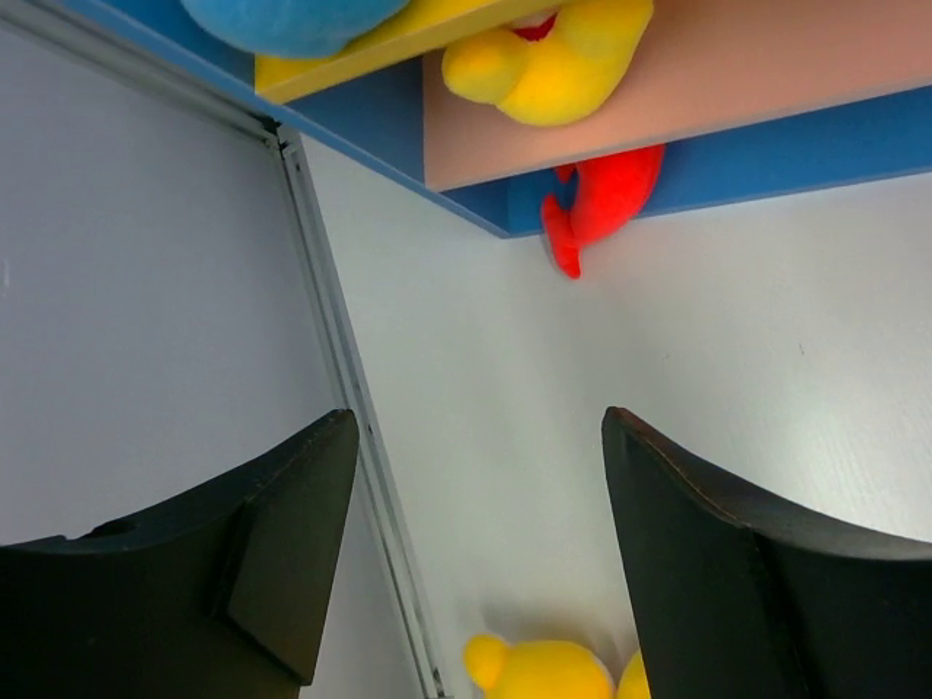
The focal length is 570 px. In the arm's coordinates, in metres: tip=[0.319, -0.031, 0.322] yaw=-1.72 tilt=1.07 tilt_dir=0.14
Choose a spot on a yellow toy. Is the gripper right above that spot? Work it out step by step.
Yellow toy: at (548, 69)
Spot straight below the gripper: (675, 422)
Offset right in the picture ~ -0.017 m
Offset up in the picture ~ 0.165 m
Picture right, in the arm's axes = (cos(yaw), sin(yaw)) = (cos(-1.72), sin(-1.72)) = (-0.149, -0.989)
Picture up, in the arm's axes = (-sin(yaw), cos(yaw)) = (0.989, -0.149)
Move = offset right * picture right + offset up * picture up = -0.017 * (-0.149, -0.989) + 0.165 * (0.989, -0.149) = (0.166, -0.008) m
Target = tip + move = (0.319, -0.031) + (0.166, -0.008) = (0.485, -0.039) m
Length of the move = sqrt(0.166**2 + (-0.008)**2) = 0.166 m
Lined up (within 0.02 m)? 0.166 >= 0.02, so no
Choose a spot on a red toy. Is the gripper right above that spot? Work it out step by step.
Red toy: at (616, 182)
Spot straight below the gripper: (675, 422)
Offset right in the picture ~ -0.020 m
Offset up in the picture ~ 0.160 m
Picture right, in the arm's axes = (cos(yaw), sin(yaw)) = (cos(-1.72), sin(-1.72)) = (-0.149, -0.989)
Picture up, in the arm's axes = (-sin(yaw), cos(yaw)) = (0.989, -0.149)
Move = offset right * picture right + offset up * picture up = -0.020 * (-0.149, -0.989) + 0.160 * (0.989, -0.149) = (0.161, -0.004) m
Target = tip + move = (0.319, -0.031) + (0.161, -0.004) = (0.480, -0.035) m
Length of the move = sqrt(0.161**2 + (-0.004)**2) = 0.161 m
Lined up (within 0.02 m)? 0.161 >= 0.02, so no
